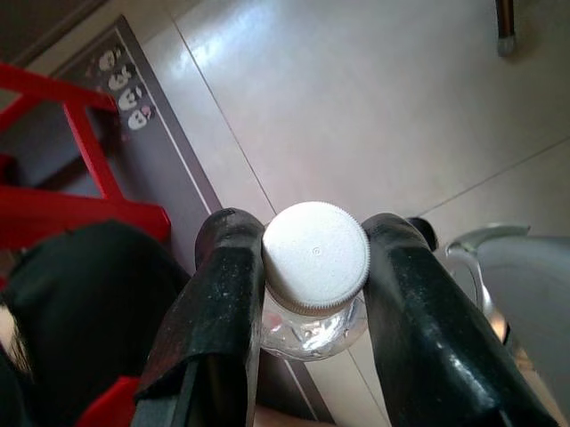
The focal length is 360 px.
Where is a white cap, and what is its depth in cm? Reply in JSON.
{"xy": [315, 245], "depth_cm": 8.7}
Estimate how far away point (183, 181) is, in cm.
76.6
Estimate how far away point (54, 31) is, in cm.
85.4
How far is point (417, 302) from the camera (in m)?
0.061
